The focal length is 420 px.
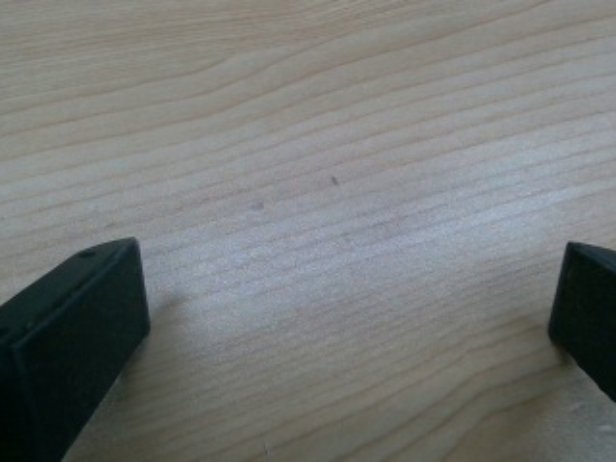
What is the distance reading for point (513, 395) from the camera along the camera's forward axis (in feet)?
0.318

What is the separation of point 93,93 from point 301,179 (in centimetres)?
7.2

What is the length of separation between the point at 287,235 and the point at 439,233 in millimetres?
41

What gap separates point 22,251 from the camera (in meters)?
0.109

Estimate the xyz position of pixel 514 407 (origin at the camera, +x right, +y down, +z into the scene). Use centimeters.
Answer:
(4.8, 4.1, 9.6)

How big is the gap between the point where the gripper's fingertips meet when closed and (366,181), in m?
0.023

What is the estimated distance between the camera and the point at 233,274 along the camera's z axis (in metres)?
0.107

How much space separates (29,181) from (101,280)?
68 millimetres

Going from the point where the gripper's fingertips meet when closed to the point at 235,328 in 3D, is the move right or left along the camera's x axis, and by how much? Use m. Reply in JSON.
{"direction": "left", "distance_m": 0.027}

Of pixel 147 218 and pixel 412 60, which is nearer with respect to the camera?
pixel 147 218

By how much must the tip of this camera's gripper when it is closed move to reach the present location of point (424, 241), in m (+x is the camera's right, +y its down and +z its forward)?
(0.021, -0.005, -0.002)

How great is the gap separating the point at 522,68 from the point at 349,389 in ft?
0.383

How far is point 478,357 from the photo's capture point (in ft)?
0.328

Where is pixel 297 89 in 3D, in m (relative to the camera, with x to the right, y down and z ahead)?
(-0.003, -0.045, 0.132)

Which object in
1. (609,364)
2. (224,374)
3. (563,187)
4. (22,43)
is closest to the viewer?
(609,364)

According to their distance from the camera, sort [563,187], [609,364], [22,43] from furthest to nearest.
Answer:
[22,43], [563,187], [609,364]

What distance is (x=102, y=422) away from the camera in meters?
0.093

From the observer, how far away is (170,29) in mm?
143

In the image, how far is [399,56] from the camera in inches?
5.46

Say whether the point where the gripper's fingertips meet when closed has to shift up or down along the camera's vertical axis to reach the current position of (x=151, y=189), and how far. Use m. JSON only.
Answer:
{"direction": "up", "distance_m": 0.019}

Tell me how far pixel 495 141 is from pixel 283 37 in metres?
0.077

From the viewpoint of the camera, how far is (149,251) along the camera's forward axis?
109 mm

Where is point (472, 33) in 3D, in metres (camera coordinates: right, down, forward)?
(0.057, -0.068, 0.144)

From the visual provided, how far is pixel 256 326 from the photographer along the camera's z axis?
0.102 m

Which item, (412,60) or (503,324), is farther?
(412,60)

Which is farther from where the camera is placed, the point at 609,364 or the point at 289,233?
the point at 289,233

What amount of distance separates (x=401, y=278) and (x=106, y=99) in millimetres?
104
